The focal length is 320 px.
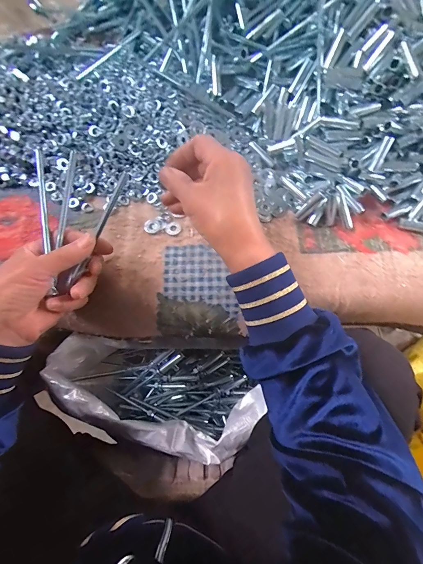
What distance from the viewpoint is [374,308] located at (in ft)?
1.22

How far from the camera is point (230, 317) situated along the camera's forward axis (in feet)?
1.20

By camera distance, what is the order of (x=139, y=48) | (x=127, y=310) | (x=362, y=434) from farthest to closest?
(x=139, y=48) → (x=127, y=310) → (x=362, y=434)

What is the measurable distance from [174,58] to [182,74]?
3.1 cm

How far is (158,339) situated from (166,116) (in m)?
0.28

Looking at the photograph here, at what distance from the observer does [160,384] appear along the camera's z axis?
512 mm

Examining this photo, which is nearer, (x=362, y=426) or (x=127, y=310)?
(x=362, y=426)

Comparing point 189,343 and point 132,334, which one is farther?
point 189,343

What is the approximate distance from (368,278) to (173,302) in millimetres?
221

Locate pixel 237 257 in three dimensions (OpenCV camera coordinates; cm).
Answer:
(2.1, -2.0, 25.6)

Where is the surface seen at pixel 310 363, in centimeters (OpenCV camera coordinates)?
(7.6, 6.2, 24.2)

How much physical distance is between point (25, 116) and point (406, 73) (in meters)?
0.44

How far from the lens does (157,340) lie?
0.43 metres

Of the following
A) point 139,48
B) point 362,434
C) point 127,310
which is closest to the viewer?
point 362,434

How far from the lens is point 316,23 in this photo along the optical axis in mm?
376

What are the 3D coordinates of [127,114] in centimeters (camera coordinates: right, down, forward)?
(-10.0, -19.9, 37.5)

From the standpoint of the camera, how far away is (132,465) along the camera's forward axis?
482mm

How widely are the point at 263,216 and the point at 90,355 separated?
12.51 inches

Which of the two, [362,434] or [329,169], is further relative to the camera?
[329,169]

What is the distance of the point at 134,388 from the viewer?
0.51m

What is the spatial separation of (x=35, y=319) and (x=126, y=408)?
0.28 meters

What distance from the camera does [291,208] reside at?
38.9cm

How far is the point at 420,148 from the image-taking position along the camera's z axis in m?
0.37
